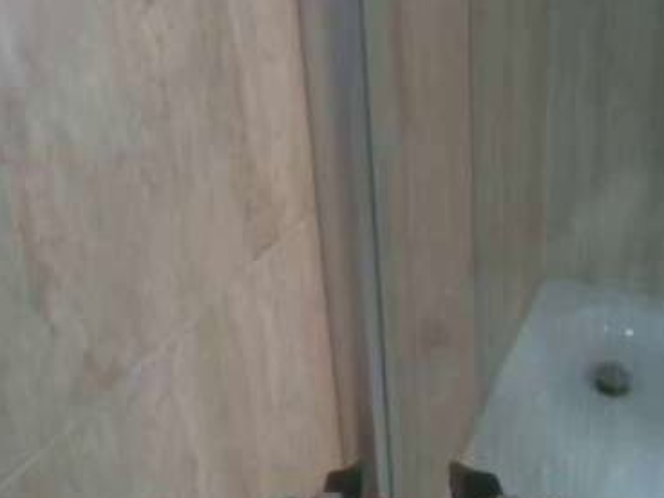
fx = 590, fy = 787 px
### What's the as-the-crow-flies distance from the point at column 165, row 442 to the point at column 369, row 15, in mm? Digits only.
274

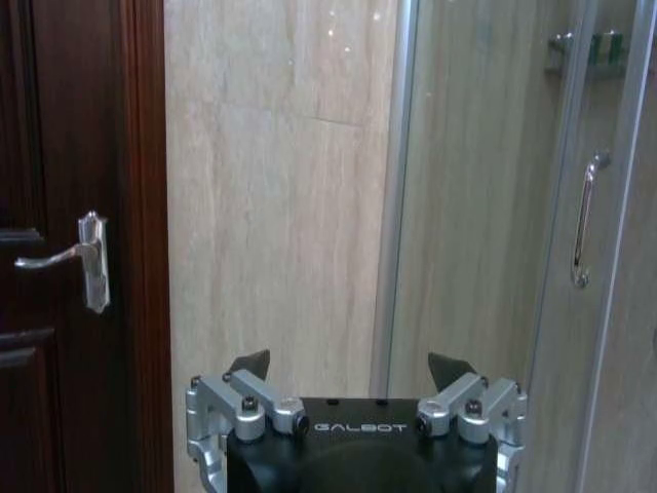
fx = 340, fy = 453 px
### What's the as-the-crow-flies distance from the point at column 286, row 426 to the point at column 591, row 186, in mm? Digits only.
561

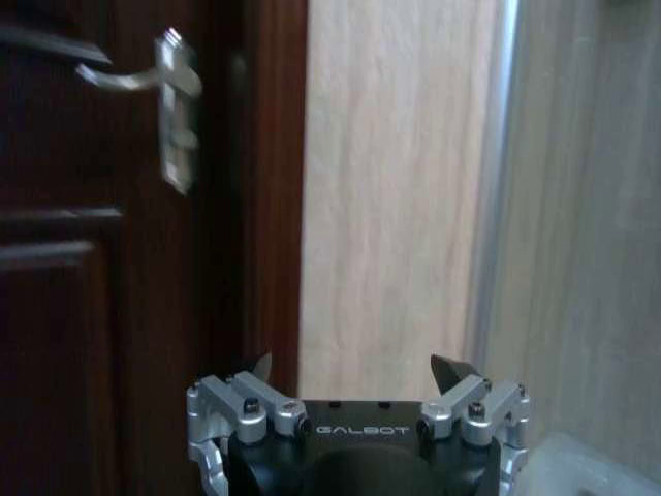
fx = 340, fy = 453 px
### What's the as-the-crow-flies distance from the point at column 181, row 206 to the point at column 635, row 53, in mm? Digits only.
1582

